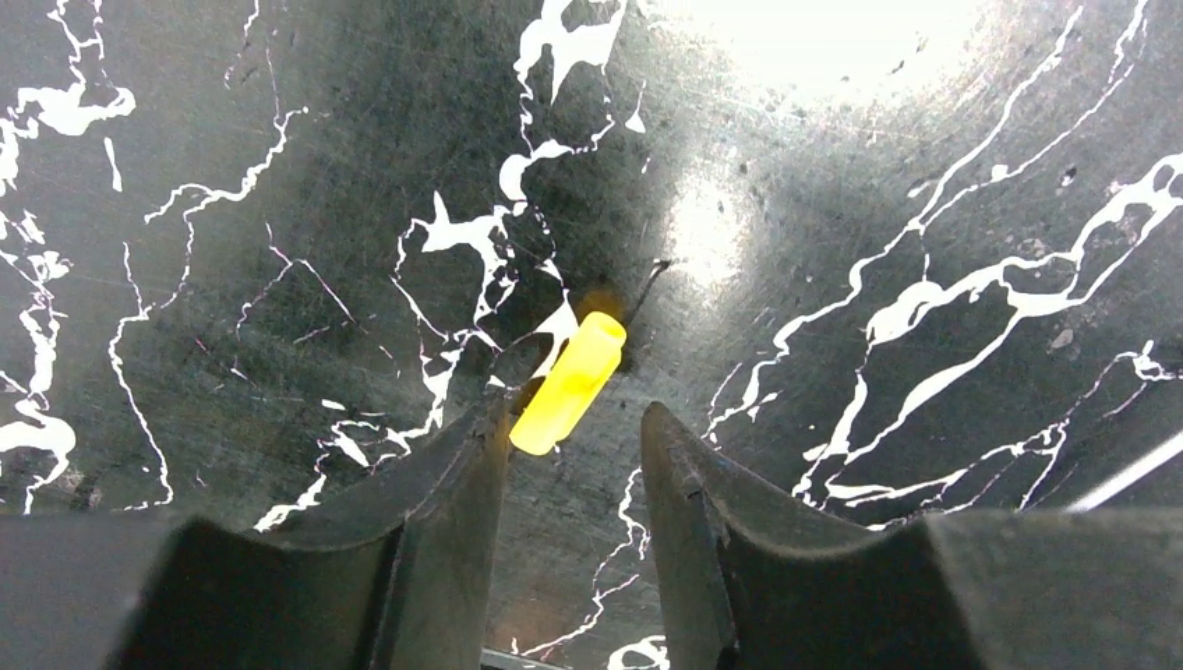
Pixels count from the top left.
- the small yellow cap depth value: 15 centimetres
